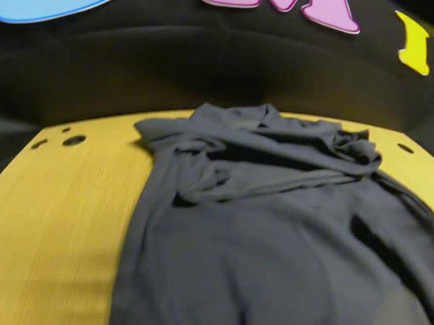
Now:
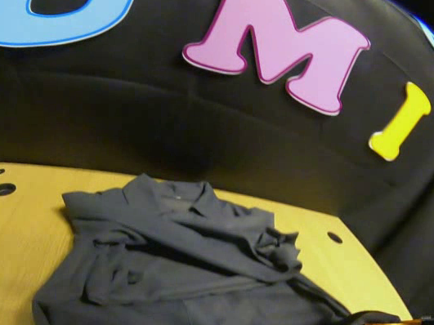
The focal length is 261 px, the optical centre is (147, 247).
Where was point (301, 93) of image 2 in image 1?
[319, 17]
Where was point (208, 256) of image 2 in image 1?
[289, 154]
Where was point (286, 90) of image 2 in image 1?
[305, 16]
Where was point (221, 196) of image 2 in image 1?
[286, 115]
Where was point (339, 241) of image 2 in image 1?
[410, 151]
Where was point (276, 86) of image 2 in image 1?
[294, 13]
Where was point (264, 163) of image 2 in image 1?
[314, 82]
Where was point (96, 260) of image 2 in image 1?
[180, 167]
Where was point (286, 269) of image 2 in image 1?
[367, 162]
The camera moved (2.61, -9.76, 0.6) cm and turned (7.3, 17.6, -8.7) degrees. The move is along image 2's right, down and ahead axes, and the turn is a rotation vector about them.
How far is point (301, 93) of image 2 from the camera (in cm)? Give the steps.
Match in image 1: (319, 17)
Lens distortion: too large to triangulate
Depth ≈ 35.7 cm
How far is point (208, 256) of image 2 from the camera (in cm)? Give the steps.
Match in image 1: (289, 154)
Lens distortion: too large to triangulate
Depth ≈ 37.8 cm
